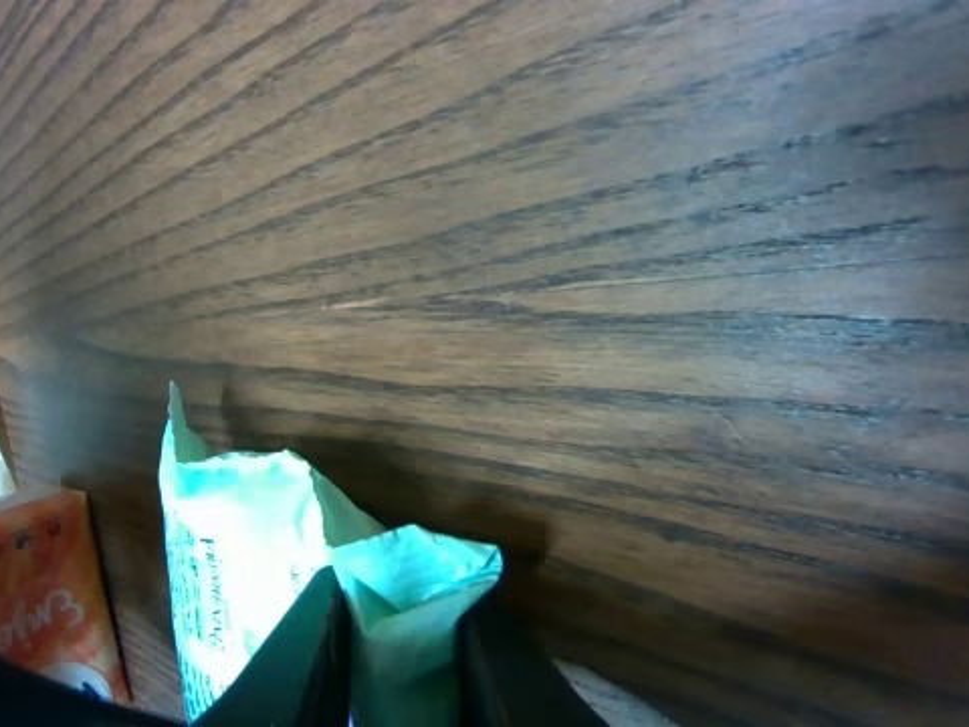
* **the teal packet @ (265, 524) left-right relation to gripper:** Left
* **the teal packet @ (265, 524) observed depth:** 0.101 m
